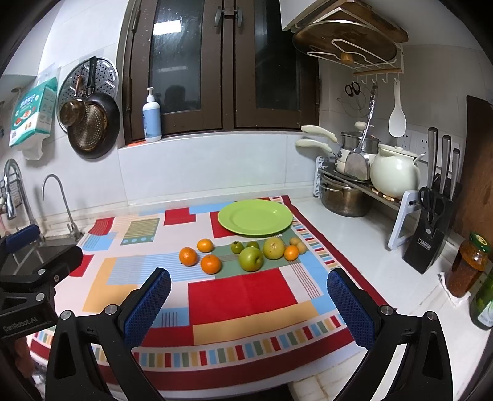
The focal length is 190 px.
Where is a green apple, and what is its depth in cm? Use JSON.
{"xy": [250, 259], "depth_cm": 36.0}
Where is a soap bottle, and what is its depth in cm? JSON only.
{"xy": [151, 110], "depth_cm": 48.0}
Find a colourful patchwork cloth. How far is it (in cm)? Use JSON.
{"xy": [233, 326], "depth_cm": 26.1}
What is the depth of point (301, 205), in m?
0.668
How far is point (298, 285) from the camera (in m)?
0.340
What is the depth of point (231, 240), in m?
0.481
